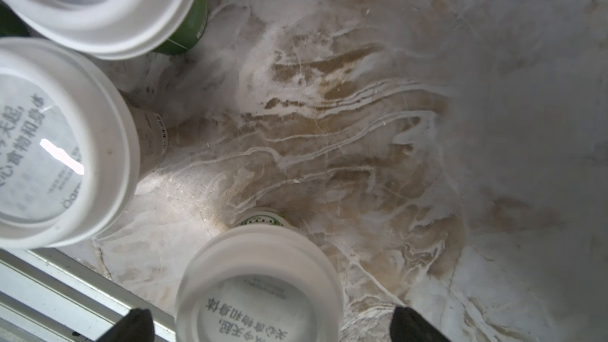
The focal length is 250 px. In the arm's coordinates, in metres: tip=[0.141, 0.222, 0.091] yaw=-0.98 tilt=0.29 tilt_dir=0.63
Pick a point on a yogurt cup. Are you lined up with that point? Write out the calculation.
Yogurt cup: pixel (36, 153)
Spot straight below the gripper: (276, 234)
Offset right in the picture ≈ -0.091 m
Offset up in the picture ≈ 0.057 m
Picture right, in the arm's axes = (cos(yaw), sin(yaw)) = (cos(-0.98), sin(-0.98)) = (0.557, -0.830)
Picture up, in the arm's axes = (-sin(yaw), cos(yaw)) = (0.830, 0.557)
Move = offset right * picture right + offset up * picture up = -0.091 * (0.557, -0.830) + 0.057 * (0.830, 0.557) = (-0.003, 0.107) m
New position = tip + move = (0.141, 0.222) + (-0.003, 0.107) = (0.138, 0.329) m
Distance to move = sqrt((-0.003)^2 + 0.107^2) = 0.107 m
Lined up (within 0.02 m)? 0.107 >= 0.02, so no
